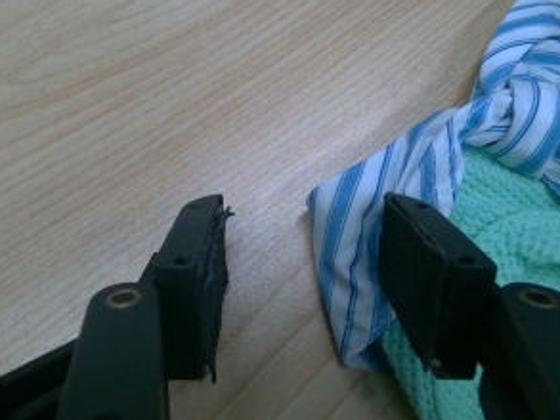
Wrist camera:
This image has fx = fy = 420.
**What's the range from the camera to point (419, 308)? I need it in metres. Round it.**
0.08

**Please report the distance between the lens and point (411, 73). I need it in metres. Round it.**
0.14

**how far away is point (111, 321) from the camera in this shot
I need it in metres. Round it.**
0.06

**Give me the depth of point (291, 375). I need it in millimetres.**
105

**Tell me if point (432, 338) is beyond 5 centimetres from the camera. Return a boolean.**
true

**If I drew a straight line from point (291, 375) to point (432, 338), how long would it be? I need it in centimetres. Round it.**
5

